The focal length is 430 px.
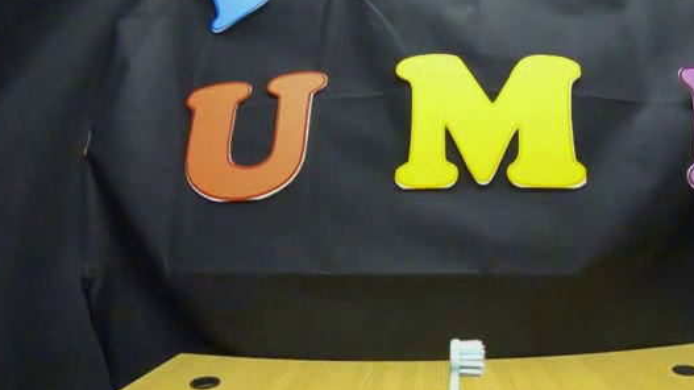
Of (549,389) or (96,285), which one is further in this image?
(96,285)

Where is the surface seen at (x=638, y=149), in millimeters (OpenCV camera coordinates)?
(508, -123, 630)

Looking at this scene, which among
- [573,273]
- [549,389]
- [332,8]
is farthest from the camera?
[332,8]

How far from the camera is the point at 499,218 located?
66.4cm

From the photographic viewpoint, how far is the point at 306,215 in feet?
2.416

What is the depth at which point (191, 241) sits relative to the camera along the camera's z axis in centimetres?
76.7

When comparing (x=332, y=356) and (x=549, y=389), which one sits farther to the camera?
(x=332, y=356)

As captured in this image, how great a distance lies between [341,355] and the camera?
2.260ft

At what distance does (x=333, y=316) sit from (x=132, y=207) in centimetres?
46.8

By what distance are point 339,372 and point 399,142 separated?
450mm

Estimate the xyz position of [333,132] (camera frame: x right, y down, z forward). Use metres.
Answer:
(-0.027, -0.129, 0.763)

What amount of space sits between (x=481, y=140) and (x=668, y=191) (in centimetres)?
35.7

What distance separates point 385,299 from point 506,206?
0.272 meters

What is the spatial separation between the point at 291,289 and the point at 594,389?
523mm

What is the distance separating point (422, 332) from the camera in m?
0.665

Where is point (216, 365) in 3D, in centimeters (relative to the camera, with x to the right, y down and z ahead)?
(-24.9, 32.1, 67.2)

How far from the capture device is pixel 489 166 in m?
0.686

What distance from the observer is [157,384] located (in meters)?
0.578

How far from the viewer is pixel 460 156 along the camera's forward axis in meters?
0.704

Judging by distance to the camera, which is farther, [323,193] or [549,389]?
[323,193]

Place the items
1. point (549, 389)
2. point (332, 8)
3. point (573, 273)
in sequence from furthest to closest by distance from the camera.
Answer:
point (332, 8) → point (573, 273) → point (549, 389)

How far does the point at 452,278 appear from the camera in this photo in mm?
656

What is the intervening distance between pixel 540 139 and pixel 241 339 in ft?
2.223
